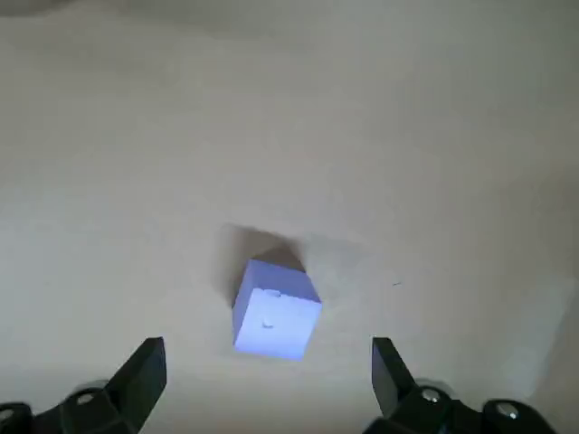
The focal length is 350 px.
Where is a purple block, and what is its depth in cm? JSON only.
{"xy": [276, 310], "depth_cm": 28.1}
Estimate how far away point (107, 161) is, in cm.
28.5
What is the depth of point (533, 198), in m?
0.36
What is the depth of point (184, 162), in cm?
29.5
